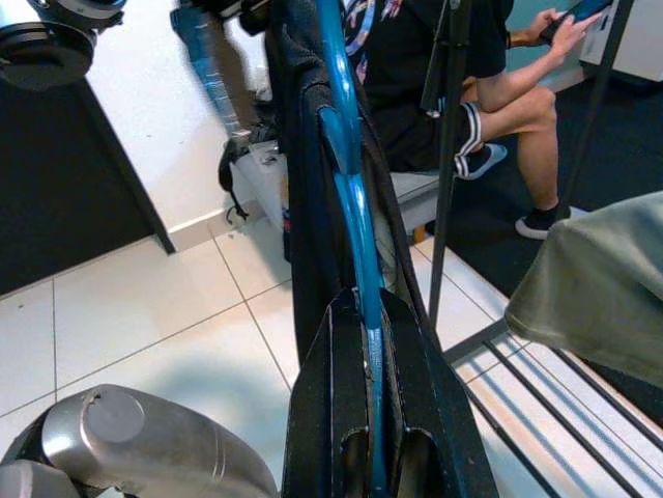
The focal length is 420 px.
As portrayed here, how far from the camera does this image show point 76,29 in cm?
26.3

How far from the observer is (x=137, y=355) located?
1.073 metres

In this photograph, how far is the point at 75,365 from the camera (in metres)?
1.040

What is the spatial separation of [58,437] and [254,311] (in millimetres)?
874

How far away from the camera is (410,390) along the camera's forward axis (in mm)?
70

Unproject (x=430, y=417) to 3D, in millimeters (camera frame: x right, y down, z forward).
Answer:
(16, 28, 67)

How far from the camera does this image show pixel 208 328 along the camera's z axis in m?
1.126

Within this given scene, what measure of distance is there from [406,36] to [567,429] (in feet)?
2.919

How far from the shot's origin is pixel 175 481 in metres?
0.351

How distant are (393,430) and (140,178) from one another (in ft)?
3.990

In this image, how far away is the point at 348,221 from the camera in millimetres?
90

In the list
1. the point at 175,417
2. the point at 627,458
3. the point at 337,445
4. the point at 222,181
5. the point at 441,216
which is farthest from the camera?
the point at 222,181

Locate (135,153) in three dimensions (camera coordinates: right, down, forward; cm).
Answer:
(-51.9, -23.9, 110.1)

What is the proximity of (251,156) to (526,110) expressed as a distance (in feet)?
2.274

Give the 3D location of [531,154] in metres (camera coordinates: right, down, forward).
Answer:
(0.526, -0.233, 1.088)

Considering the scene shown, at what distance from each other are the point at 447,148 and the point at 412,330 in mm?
497

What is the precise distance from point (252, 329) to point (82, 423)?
0.830 meters

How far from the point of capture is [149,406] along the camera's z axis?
0.347 m

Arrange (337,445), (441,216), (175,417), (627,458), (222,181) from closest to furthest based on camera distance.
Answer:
(337,445) → (175,417) → (441,216) → (627,458) → (222,181)

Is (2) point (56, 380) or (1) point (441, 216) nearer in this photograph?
(1) point (441, 216)

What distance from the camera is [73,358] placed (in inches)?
41.50

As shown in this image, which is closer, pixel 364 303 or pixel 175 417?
pixel 364 303

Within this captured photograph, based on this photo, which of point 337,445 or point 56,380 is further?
point 56,380
